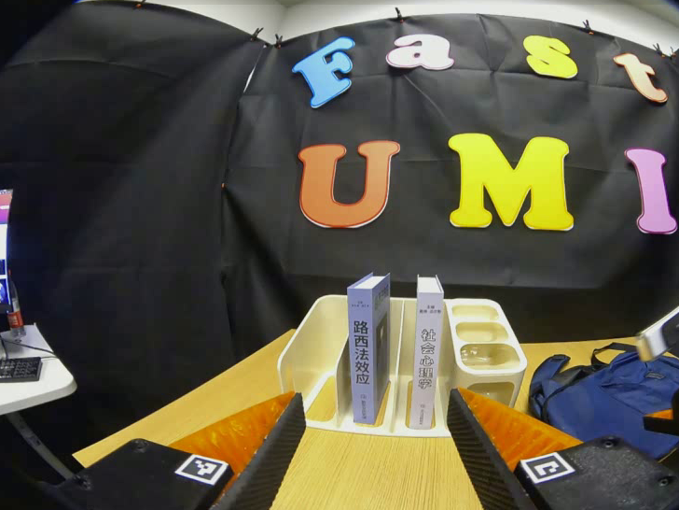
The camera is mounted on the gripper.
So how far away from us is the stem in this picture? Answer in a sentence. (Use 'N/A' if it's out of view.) N/A
At which pixel can you see the schoolbag, and how far away, in centimetres? (Use 'N/A' if it's out of view.) (609, 389), 25.3 centimetres
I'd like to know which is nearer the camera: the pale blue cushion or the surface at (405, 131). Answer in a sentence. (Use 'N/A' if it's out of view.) N/A
Could you check if the surface at (234, 112) is closer to the camera than 40 centimetres? (Y/N) N
